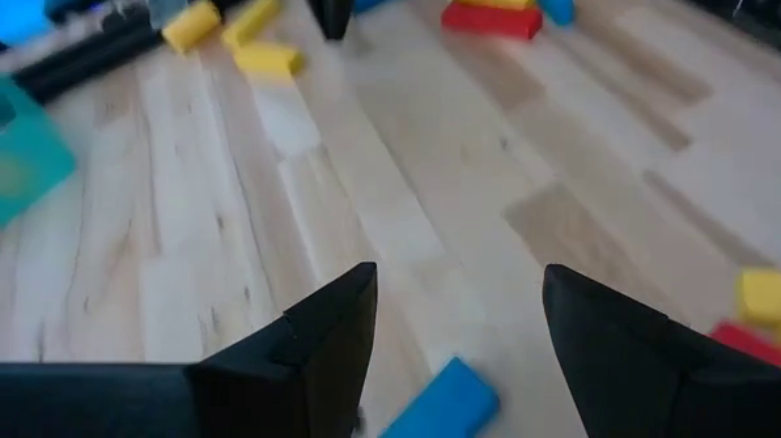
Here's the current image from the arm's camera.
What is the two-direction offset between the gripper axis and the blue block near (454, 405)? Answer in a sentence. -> To center the blue block near (454, 405) on the tool axis, the gripper moves 0.5 cm to the right and 10.3 cm down.
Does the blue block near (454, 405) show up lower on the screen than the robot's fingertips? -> Yes.
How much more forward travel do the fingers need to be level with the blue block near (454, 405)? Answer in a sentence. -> To be level with the blue block near (454, 405), the gripper must still advance 6.1 cm.
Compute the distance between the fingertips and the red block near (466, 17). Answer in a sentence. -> Measured from the fingertips, the red block near (466, 17) is 34.4 cm away.
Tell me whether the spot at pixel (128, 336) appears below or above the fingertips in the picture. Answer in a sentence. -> The spot at pixel (128, 336) appears below the fingertips in the picture.
